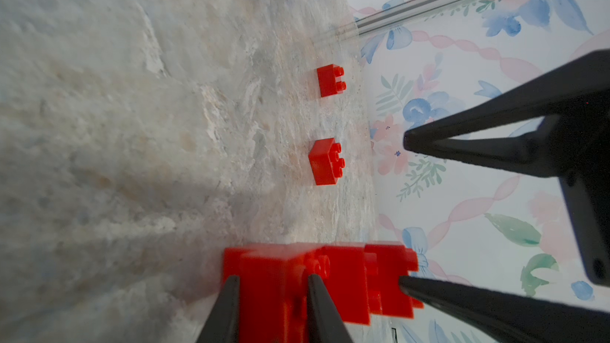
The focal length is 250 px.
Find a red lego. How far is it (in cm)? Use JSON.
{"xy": [329, 72], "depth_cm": 28.3}
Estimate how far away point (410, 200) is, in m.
0.603
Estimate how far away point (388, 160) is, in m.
0.637
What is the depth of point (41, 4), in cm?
6.8
